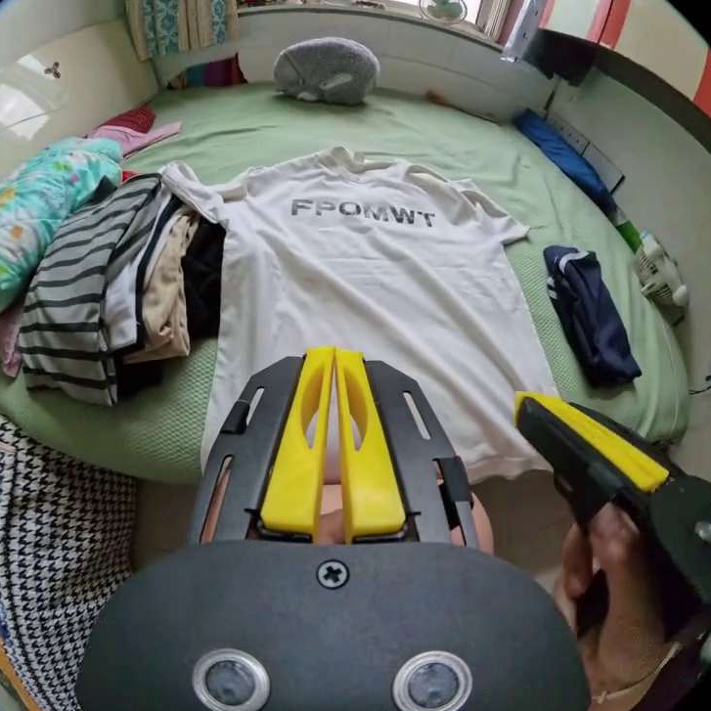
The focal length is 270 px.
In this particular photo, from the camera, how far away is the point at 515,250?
497 mm

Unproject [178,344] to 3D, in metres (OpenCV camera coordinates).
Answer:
(-0.220, -0.016, 0.297)

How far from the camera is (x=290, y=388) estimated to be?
0.10m

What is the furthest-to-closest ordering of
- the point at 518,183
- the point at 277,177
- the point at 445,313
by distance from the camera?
1. the point at 518,183
2. the point at 277,177
3. the point at 445,313

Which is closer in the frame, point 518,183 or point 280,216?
point 280,216

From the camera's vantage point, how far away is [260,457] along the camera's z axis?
7.3 cm

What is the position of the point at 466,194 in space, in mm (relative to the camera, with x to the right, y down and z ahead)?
(248, -357, 524)

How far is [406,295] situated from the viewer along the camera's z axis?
41.8 centimetres

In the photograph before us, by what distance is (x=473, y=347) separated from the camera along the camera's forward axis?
39.5cm

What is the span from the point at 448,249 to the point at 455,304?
12.4 cm

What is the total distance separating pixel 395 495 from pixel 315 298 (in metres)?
0.35

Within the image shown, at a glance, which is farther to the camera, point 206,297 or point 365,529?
point 206,297

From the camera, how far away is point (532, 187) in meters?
0.69

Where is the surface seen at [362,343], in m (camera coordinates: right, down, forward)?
(0.010, -0.017, 0.377)

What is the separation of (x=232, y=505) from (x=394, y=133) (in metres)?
1.02

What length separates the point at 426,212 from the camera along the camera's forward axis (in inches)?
20.12

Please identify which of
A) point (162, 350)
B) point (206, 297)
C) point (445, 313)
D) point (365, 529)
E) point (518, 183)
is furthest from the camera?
point (518, 183)

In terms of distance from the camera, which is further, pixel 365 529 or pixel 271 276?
pixel 271 276

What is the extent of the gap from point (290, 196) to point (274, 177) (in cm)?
6.8

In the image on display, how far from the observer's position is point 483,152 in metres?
0.76

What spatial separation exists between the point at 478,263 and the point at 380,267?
188 millimetres

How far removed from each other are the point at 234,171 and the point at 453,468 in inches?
27.75

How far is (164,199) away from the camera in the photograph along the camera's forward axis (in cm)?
31.2
